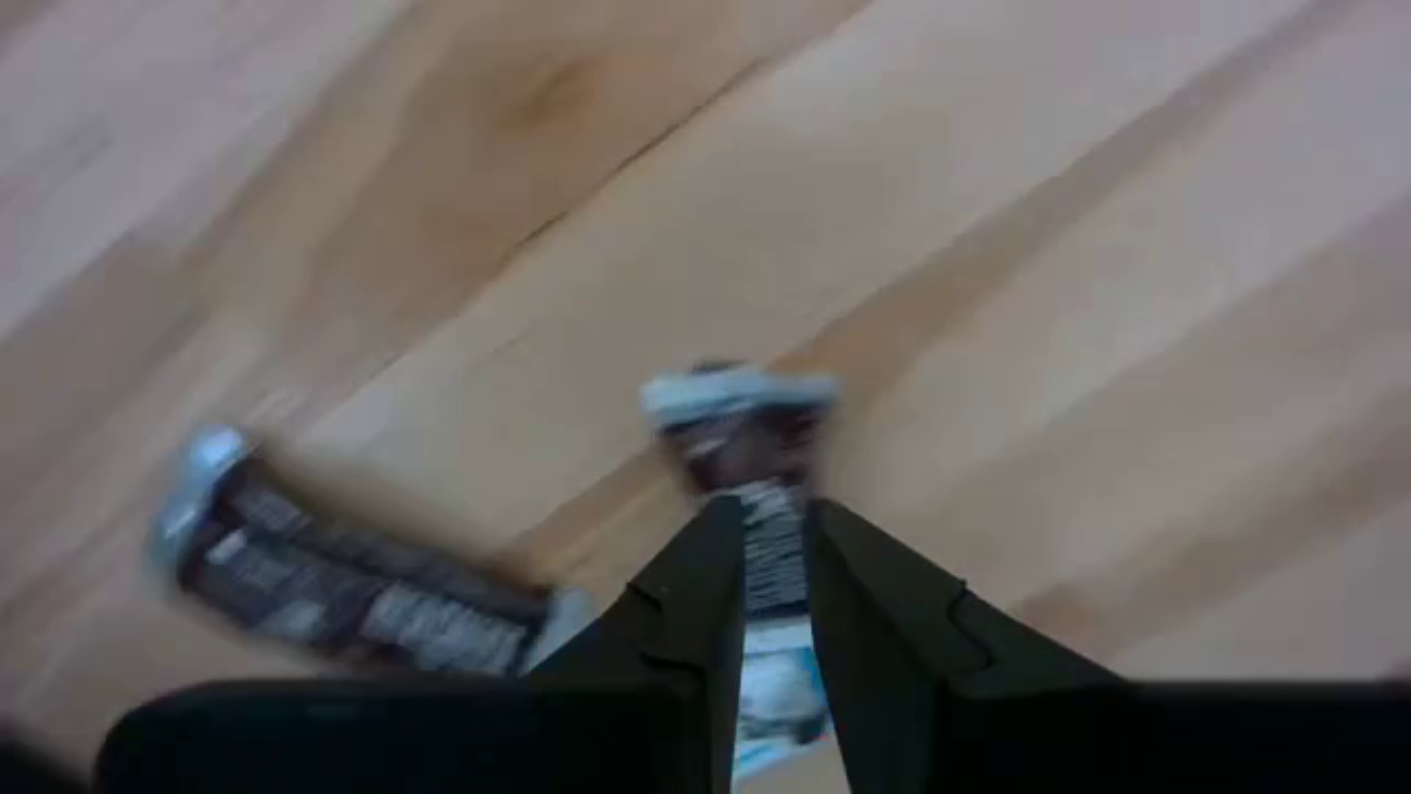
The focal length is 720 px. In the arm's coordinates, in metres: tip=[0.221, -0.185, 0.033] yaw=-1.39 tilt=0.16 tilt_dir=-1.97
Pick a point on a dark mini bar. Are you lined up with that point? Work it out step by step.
Dark mini bar: pixel (741, 451)
Where the gripper would land: (747, 447)
Gap right in the image ≈ 0.000 m
Gap up in the image ≈ -0.001 m
Image right, in the arm's axes = (cos(yaw), sin(yaw)) = (cos(-1.39), sin(-1.39)) = (0.180, -0.984)
Image up, in the arm's axes = (-sin(yaw), cos(yaw)) = (0.984, 0.180)
Move = gap right * image right + gap up * image up = 0.000 * (0.180, -0.984) + (-0.001) * (0.984, 0.180) = (-0.001, 0.000) m
New position = tip + move = (0.221, -0.185) + (-0.001, 0.000) = (0.220, -0.185) m
Length of the move = sqrt((-0.001)^2 + 0.000^2) = 0.001 m
Lined up (within 0.02 m)? 0.001 < 0.02, so yes
